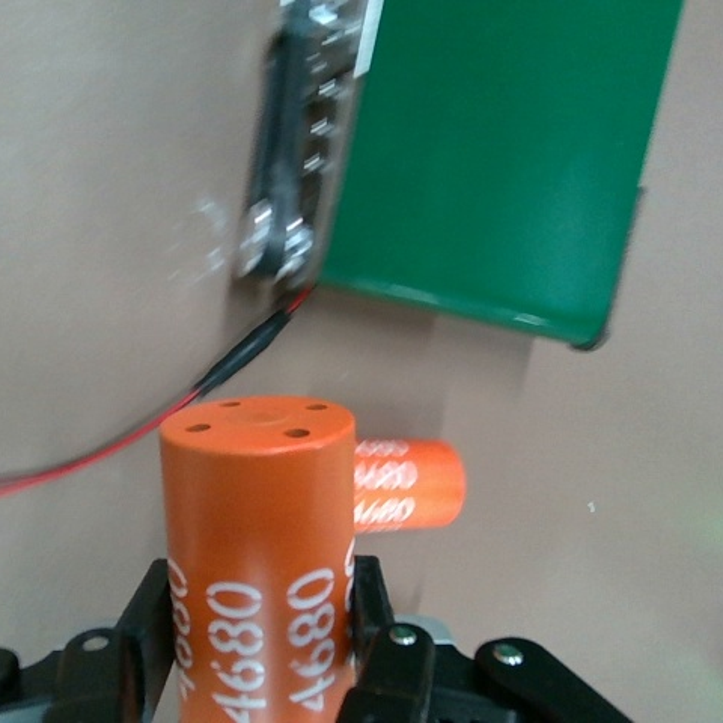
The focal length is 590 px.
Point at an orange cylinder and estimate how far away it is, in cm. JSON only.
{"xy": [256, 467], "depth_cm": 11.2}
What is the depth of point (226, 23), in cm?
26.6
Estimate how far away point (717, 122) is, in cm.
38.0
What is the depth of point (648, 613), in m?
0.42
